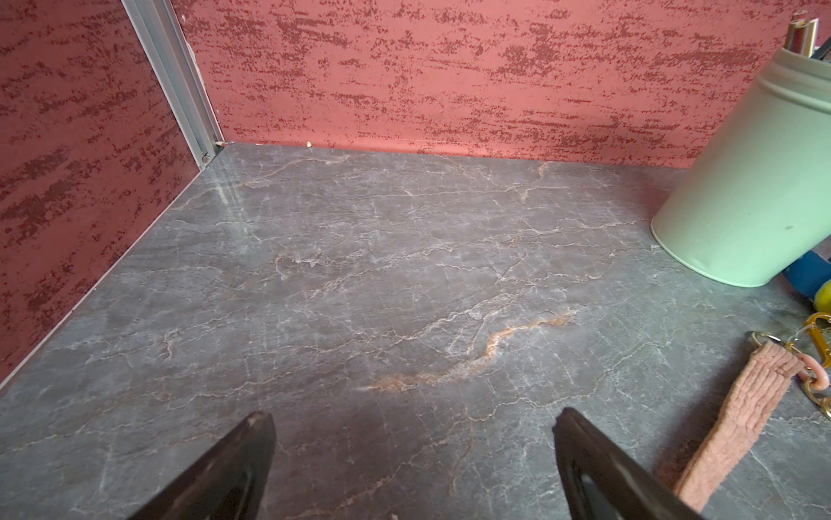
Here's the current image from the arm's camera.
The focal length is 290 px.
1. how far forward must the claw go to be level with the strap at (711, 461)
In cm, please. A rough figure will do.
3
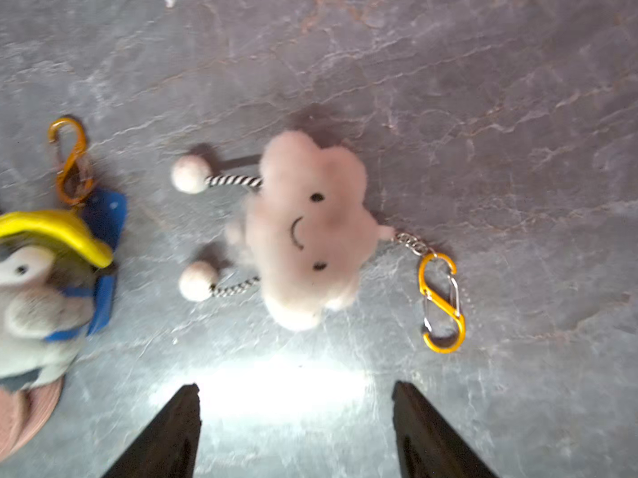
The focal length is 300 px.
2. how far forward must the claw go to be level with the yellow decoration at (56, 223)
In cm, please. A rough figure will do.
8
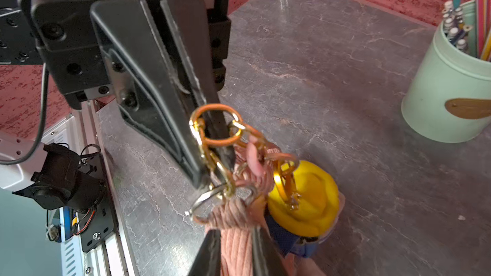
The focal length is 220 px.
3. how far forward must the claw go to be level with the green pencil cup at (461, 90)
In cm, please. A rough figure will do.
19
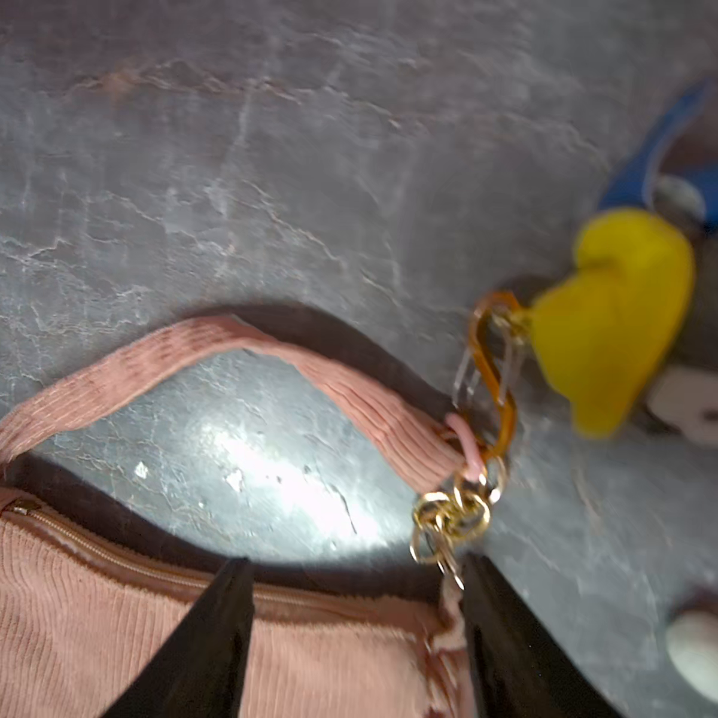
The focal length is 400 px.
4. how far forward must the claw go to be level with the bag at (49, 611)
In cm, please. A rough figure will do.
5
